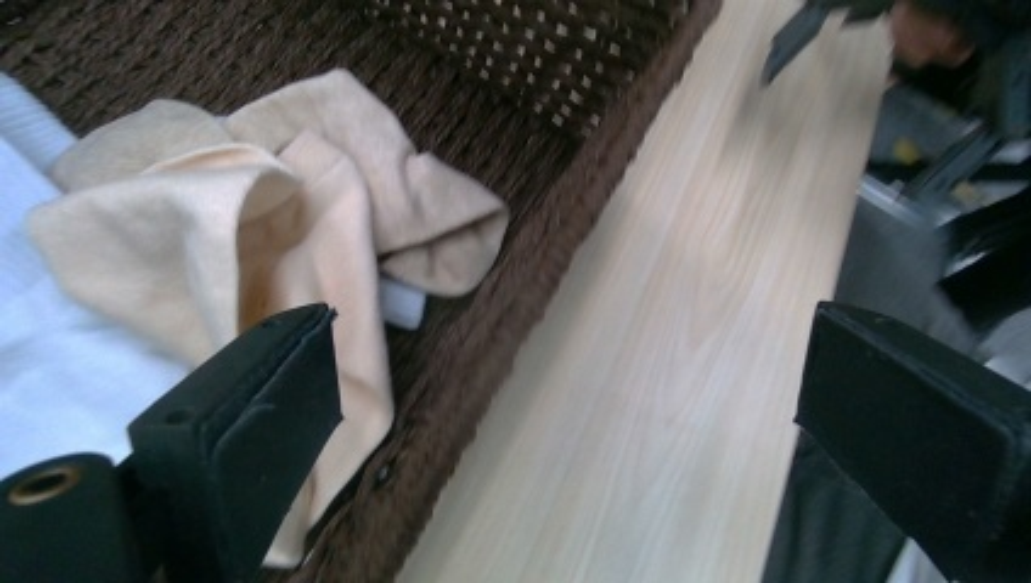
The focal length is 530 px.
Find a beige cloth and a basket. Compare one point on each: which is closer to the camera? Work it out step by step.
Beige cloth: at (229, 224), depth: about 14.6 cm
Basket: at (524, 83), depth: about 25.9 cm
Depths: 14.6 < 25.9
Closer: beige cloth
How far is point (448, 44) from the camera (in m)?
0.264
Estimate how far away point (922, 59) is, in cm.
29.6
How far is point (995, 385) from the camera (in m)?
0.065
